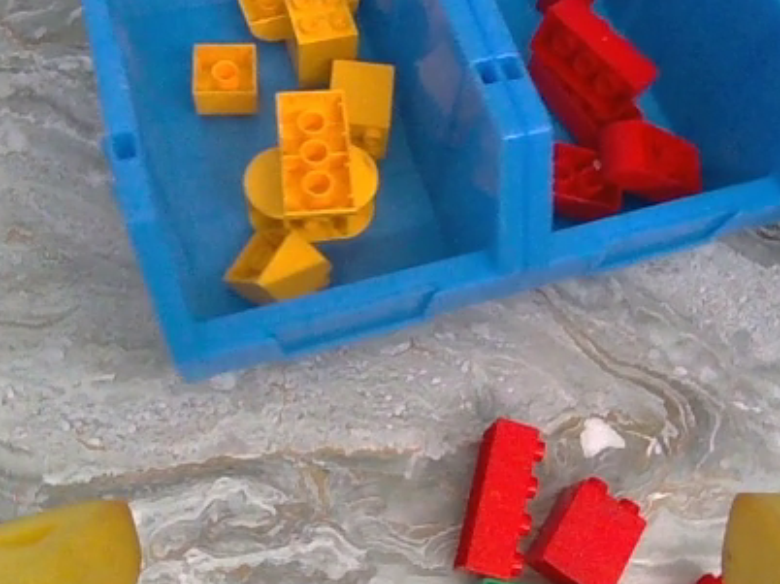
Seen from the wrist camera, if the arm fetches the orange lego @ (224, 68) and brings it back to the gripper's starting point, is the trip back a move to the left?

no

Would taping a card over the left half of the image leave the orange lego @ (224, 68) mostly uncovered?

no

